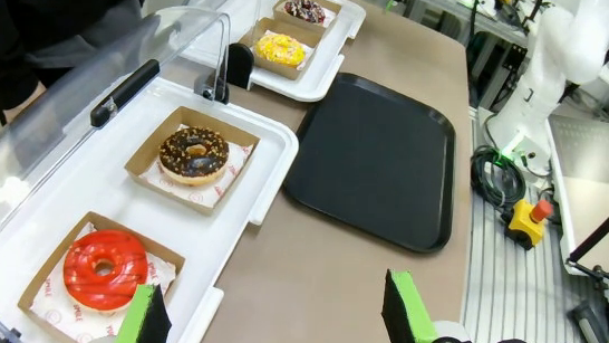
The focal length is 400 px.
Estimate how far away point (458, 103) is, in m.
0.783
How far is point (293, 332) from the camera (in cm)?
42.3
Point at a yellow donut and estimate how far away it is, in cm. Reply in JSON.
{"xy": [278, 48], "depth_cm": 72.6}
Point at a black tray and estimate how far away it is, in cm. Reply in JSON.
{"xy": [371, 168], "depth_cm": 61.0}
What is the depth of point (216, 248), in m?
0.476
